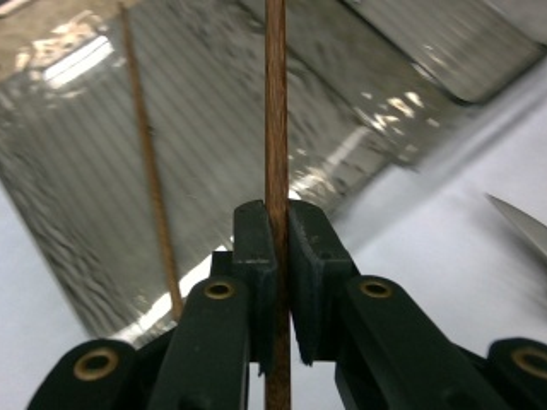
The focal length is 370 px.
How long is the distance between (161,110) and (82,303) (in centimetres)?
15.2

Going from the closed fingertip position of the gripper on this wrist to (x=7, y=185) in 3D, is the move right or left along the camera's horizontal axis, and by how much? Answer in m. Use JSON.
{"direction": "left", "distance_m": 0.123}

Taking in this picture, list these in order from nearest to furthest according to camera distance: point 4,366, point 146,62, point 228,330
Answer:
point 228,330, point 4,366, point 146,62

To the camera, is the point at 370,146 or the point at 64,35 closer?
the point at 370,146

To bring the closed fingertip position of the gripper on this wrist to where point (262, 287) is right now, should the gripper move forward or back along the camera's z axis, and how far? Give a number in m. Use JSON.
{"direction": "back", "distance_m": 0.037}

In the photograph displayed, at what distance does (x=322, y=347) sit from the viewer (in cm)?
7.8

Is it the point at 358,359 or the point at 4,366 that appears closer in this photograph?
the point at 358,359

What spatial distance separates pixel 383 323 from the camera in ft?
0.204

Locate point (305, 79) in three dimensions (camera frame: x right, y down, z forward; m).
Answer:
(0.022, -0.089, 0.266)

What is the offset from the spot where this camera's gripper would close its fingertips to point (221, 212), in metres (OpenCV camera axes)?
(-0.034, -0.003, 0.123)

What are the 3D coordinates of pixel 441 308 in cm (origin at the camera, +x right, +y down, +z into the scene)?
(9.9, 6.1, 22.7)

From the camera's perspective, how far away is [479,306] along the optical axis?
22.8cm

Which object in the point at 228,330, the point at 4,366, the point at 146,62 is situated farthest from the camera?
the point at 146,62

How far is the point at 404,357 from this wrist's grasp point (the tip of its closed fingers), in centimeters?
6.4

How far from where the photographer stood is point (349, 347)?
0.235 feet

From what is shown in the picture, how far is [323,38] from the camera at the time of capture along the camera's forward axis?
0.231m

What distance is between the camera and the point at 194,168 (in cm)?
24.6

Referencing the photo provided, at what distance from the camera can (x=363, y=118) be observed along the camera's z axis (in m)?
0.252

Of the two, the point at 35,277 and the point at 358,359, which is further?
the point at 35,277

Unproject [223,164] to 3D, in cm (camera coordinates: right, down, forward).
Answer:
(-3.4, -2.7, 24.8)

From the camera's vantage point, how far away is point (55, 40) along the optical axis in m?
0.279

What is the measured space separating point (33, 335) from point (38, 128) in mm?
142

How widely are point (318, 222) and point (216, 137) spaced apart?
0.577 feet

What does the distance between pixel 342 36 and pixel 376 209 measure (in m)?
0.107

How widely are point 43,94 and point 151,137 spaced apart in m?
0.093

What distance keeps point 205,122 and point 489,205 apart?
0.641 feet

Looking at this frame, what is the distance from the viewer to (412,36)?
0.946 feet
